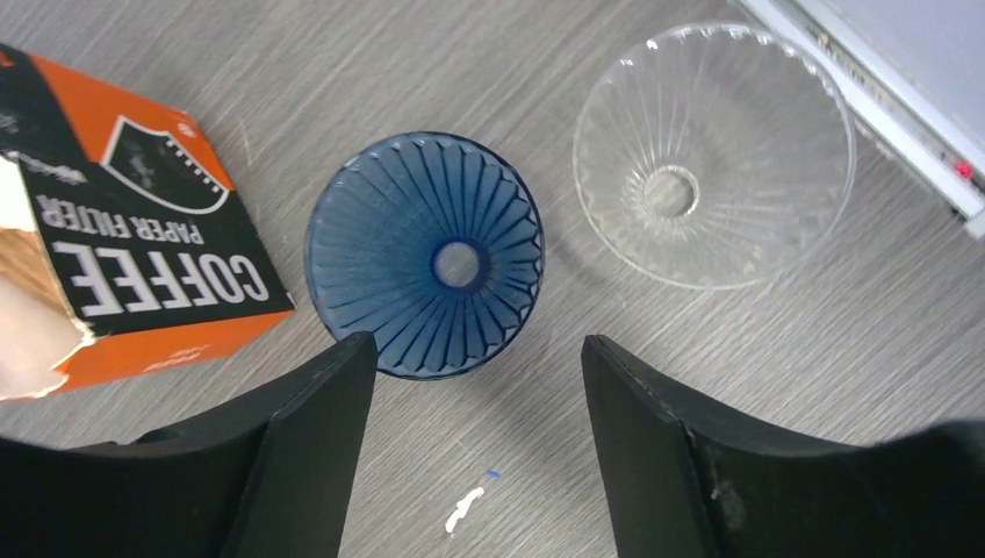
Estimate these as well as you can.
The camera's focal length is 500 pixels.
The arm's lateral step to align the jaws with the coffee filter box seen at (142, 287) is 12.6 cm to the left.
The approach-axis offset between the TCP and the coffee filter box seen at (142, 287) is 3.7 cm.
